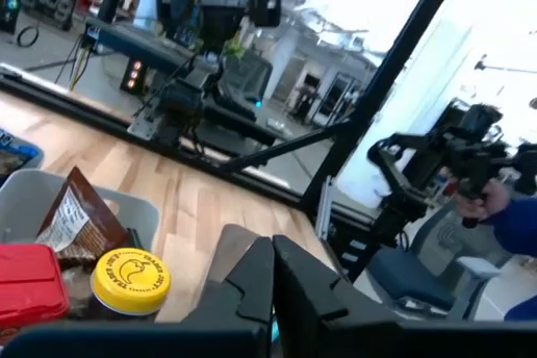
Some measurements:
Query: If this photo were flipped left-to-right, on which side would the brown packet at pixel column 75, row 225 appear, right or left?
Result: right
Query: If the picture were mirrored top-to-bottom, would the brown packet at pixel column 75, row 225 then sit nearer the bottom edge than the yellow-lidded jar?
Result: yes
